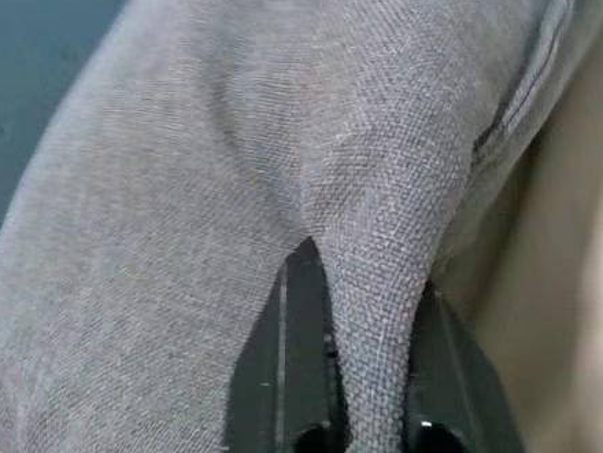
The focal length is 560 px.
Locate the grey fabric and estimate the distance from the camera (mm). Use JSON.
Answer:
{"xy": [314, 109], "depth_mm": 111}

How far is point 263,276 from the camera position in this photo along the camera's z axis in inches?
4.45

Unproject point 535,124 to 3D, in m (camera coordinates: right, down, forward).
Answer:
(0.051, -0.022, 0.120)

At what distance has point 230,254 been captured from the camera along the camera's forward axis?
119mm

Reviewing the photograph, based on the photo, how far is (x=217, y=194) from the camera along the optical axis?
0.418 feet

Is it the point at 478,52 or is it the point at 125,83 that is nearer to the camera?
the point at 478,52

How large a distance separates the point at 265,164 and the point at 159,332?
1.65 inches

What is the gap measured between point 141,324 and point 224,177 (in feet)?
0.121

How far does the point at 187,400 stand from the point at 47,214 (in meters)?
0.082

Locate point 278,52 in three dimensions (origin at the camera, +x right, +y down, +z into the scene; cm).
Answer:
(-0.5, -4.1, 12.9)

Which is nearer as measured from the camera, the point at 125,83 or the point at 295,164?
the point at 295,164

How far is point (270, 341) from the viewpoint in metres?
0.077

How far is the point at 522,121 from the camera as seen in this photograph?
0.115 meters

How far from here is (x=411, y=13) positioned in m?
0.109

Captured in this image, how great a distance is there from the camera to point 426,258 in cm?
8.3

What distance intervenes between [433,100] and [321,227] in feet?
0.099

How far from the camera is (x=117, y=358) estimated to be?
0.118m

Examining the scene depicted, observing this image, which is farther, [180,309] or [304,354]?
[180,309]
